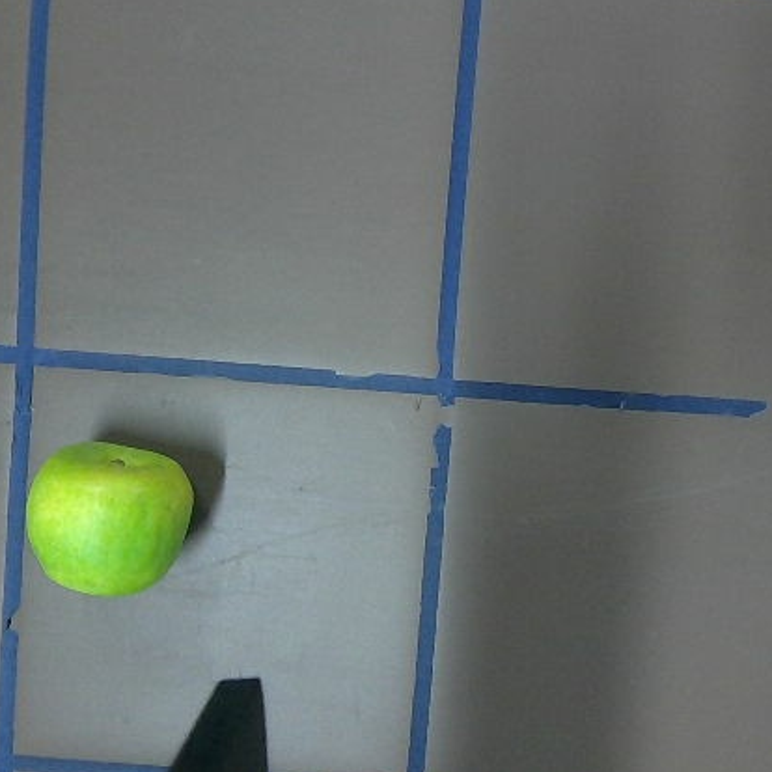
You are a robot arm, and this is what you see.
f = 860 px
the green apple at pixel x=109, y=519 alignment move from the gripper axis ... 18.7 cm to the left, 4.1 cm down
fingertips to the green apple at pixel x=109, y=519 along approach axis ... 26.6 cm
